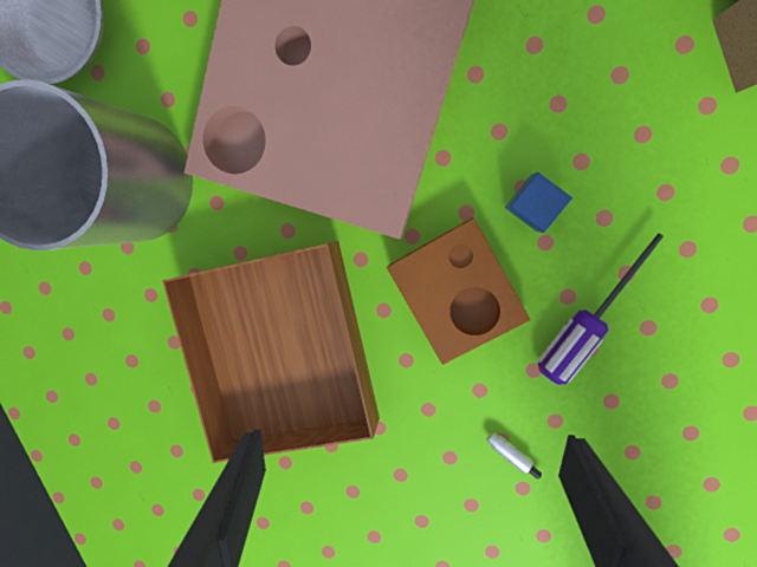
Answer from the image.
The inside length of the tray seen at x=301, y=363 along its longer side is 12.7 cm.
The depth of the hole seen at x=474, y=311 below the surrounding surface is 1.5 cm.
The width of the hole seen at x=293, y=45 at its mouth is 2.3 cm.
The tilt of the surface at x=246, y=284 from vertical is 90°.
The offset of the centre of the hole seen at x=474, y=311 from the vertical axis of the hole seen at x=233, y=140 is 18.9 cm.
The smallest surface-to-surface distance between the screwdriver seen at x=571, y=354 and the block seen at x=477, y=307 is 2.2 cm.
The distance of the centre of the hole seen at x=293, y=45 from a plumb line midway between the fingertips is 19.3 cm.
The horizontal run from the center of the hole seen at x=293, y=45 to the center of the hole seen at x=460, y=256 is 16.6 cm.
